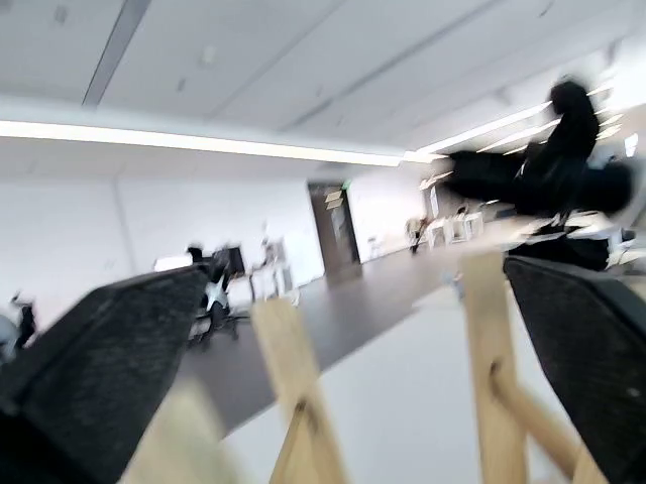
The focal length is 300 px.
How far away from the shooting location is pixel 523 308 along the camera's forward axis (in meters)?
0.09

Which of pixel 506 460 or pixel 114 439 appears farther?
pixel 506 460

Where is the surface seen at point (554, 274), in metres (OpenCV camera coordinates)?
(0.051, 0.004, 0.074)

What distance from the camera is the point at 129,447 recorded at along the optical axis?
61 millimetres

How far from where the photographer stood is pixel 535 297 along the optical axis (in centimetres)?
8.2

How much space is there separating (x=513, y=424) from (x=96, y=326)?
7.84 inches

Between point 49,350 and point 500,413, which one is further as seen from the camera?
point 500,413

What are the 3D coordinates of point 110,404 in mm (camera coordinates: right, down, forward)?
(-43, 28, 57)

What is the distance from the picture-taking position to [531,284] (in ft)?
0.27

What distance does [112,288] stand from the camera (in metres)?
0.06

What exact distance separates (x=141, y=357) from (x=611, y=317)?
0.09 metres

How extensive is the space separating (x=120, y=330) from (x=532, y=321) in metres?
0.10

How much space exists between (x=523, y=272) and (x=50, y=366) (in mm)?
106

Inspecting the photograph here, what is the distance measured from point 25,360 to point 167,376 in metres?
0.03

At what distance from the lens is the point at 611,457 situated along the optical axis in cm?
5.8

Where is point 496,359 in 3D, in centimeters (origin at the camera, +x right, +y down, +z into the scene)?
(8.1, 5.3, 15.9)

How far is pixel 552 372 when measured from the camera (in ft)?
0.25

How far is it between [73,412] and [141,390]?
0.01 metres

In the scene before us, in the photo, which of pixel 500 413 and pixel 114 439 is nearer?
pixel 114 439

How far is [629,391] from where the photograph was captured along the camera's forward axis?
0.06 metres

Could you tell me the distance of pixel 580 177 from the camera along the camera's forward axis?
0.884 feet
